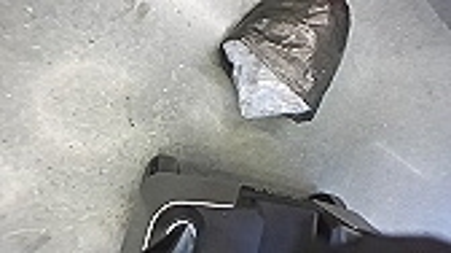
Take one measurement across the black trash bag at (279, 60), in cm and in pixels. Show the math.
Physical span: about 29.6 cm
Endpoints: (226, 60), (339, 60)
Span in the image = 339 - 226 = 113 px
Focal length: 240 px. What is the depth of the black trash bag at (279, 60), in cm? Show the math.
Depth = focal length * physical span / span in the image = 240 * 29.6 / 113 = 62.9 cm
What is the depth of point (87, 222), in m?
0.665
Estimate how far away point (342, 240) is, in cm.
54.7
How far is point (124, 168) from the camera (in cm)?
67.1
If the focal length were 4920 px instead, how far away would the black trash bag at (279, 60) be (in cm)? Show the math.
Depth = focal length * physical span / span in the image = 4920 * 29.6 / 113 = 1288.8 cm
